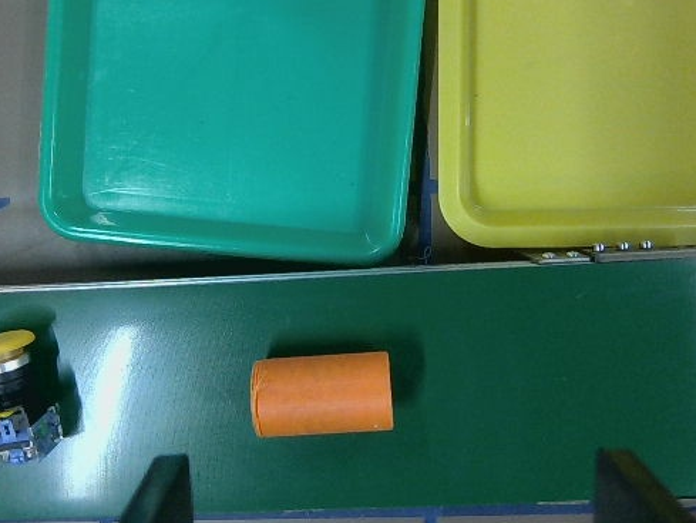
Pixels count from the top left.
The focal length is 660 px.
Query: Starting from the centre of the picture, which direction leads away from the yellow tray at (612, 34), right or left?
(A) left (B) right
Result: A
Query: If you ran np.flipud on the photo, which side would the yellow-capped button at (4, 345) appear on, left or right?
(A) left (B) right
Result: A
